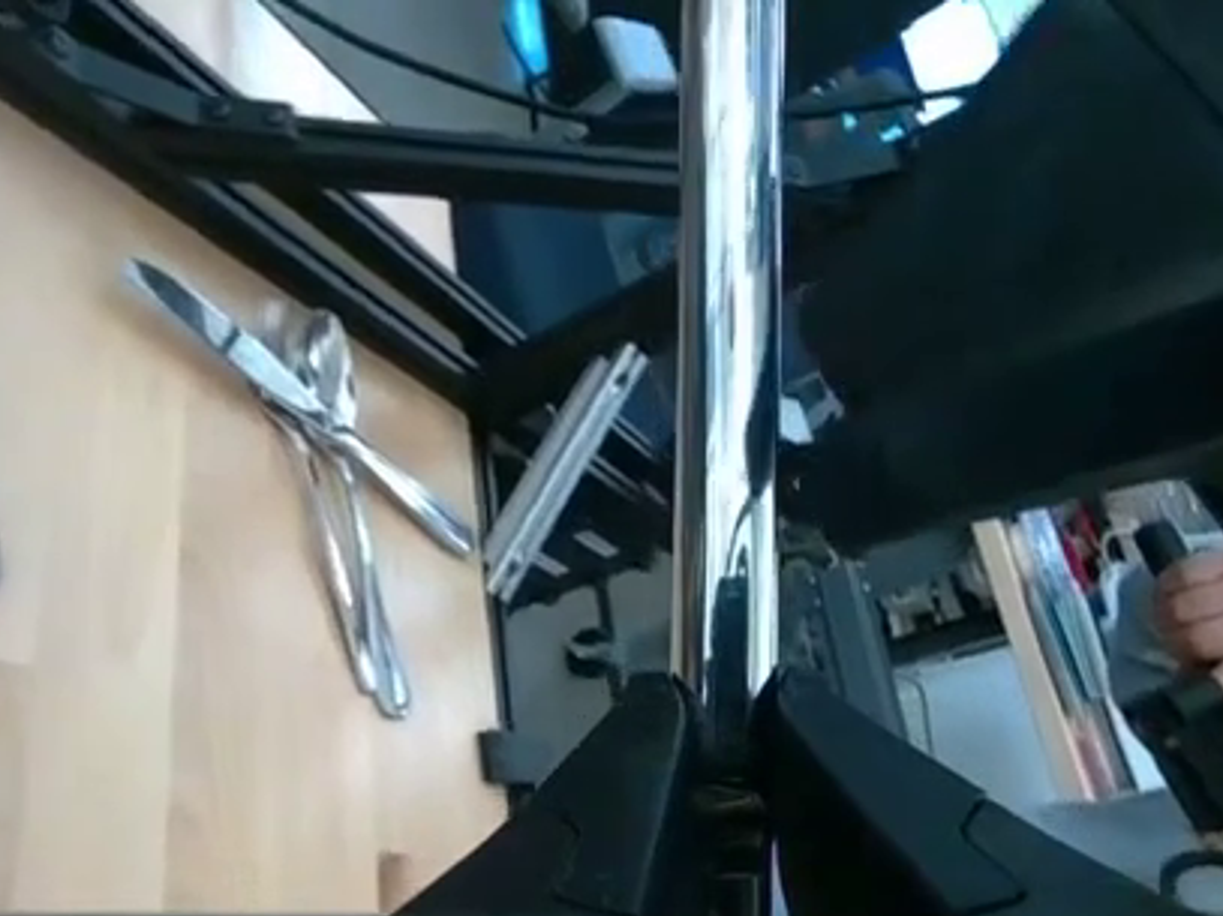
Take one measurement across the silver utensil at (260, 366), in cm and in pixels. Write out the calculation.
Physical span: about 19.6 cm
Endpoints: (133, 258), (469, 545)
Apparent span = sqrt((469 - 133)^2 + (545 - 258)^2) = 442 px
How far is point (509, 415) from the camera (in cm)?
54.7
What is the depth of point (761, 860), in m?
0.094
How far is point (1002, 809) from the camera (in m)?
0.072
